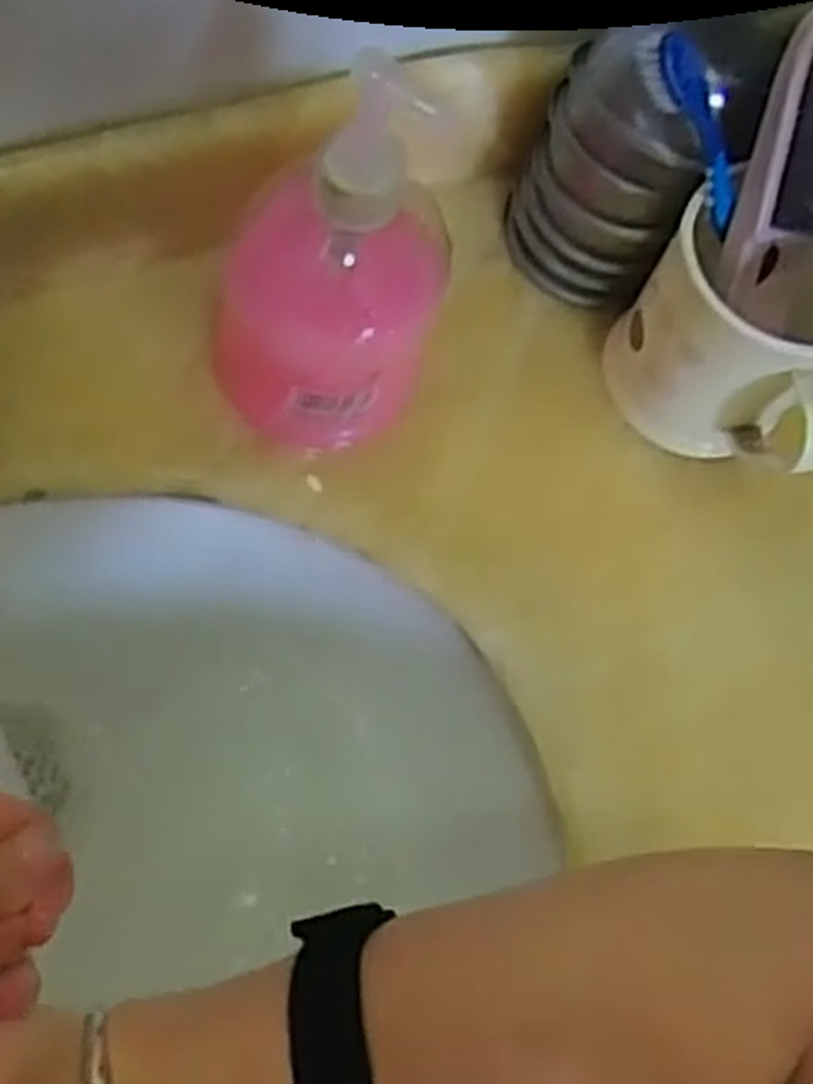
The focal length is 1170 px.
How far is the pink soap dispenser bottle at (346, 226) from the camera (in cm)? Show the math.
Edge pixels: (397, 63), (272, 440)
Real span ≈ 14.7 cm
Span in the image = √((397 − 272)² + (440 − 63)²) = 397 px
Depth = focal length × real span / span in the image = 1170 × 14.7 / 397 = 43.3 cm
